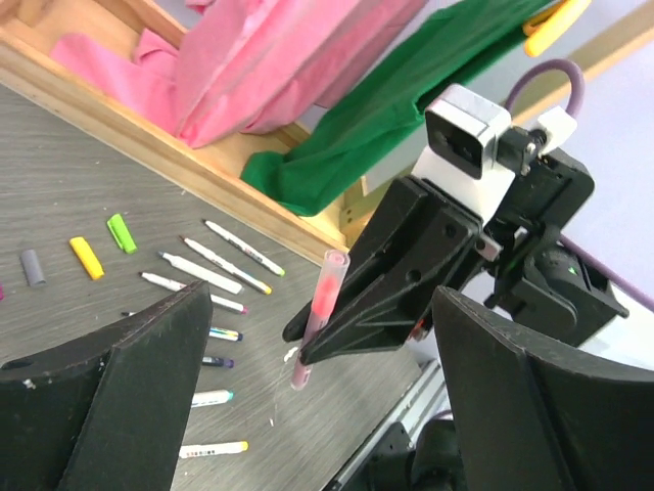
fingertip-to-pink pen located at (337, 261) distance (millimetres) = 50
